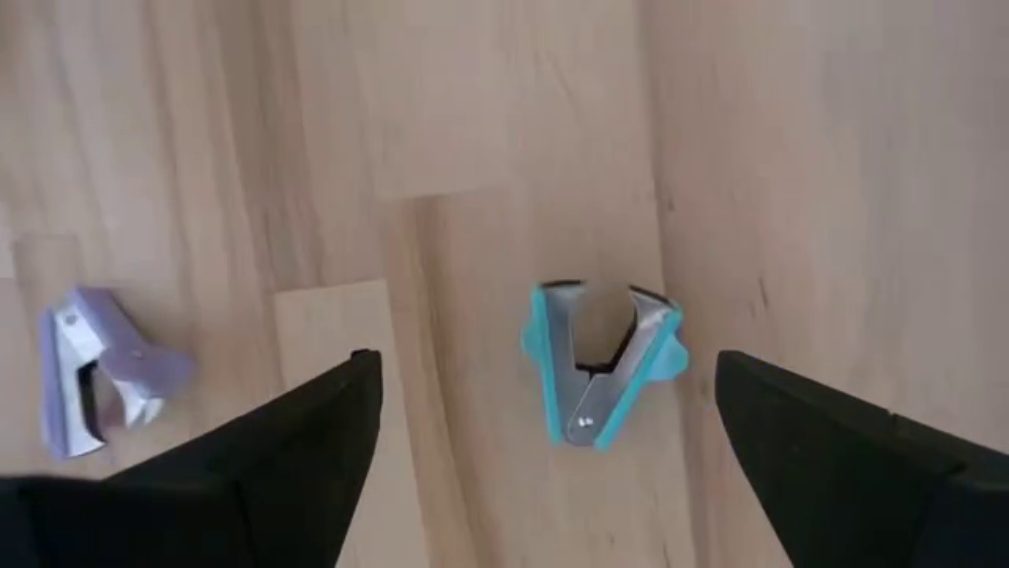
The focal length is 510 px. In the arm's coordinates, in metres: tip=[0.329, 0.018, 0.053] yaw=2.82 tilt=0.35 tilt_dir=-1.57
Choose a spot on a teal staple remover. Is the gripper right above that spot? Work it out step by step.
Teal staple remover: at (590, 407)
Spot straight below the gripper: (560, 349)
Error right in the image ≈ 0.009 m
Error up in the image ≈ -0.019 m
Image right, in the arm's axes = (cos(yaw), sin(yaw)) = (cos(2.82), sin(2.82)) = (-0.949, 0.316)
Image up, in the arm's axes = (-sin(yaw), cos(yaw)) = (-0.316, -0.949)
Move = error right · image right + error up · image up = 0.009 · (-0.949, 0.316) + (-0.019) · (-0.316, -0.949) = (-0.003, 0.021) m
Target = tip + move = (0.329, 0.018) + (-0.003, 0.021) = (0.326, 0.039) m
Distance to move = √((-0.003)² + 0.021²) = 0.021 m
Lined up (within 0.02 m)? 0.021 ≥ 0.02, so no
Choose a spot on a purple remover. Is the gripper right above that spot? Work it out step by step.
Purple remover: at (133, 363)
Spot straight below the gripper: (560, 349)
Error right in the image ≈ -0.142 m
Error up in the image ≈ -0.006 m
Image right, in the arm's axes = (cos(yaw), sin(yaw)) = (cos(2.82), sin(2.82)) = (-0.949, 0.316)
Image up, in the arm's axes = (-sin(yaw), cos(yaw)) = (-0.316, -0.949)
Move = error right · image right + error up · image up = -0.142 · (-0.949, 0.316) + (-0.006) · (-0.316, -0.949) = (0.137, -0.039) m
Target = tip + move = (0.329, 0.018) + (0.137, -0.039) = (0.466, -0.021) m
Distance to move = √(0.137² + (-0.039)²) = 0.142 m
Lined up (within 0.02 m)? 0.142 ≥ 0.02, so no
